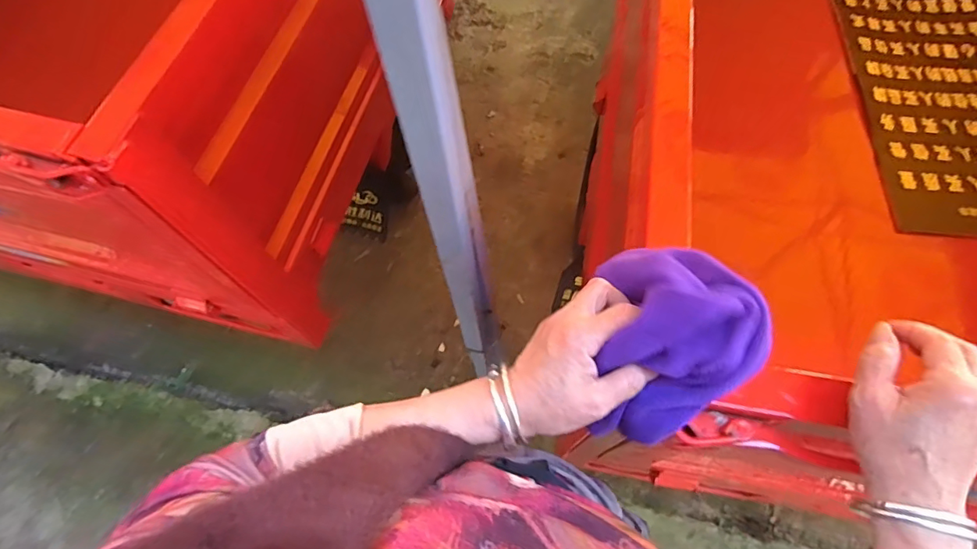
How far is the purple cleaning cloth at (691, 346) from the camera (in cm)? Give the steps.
Opposite edges: (661, 247), (660, 442)
Real size ~ 14.2 cm
Size in pixels = sqrt((661 - 660)**2 + (442 - 247)**2) = 195 px
Focal length ~ 500 px
Distance = focal length * real size / size in pixels = 500 * 14.2 / 195 = 36.4 cm
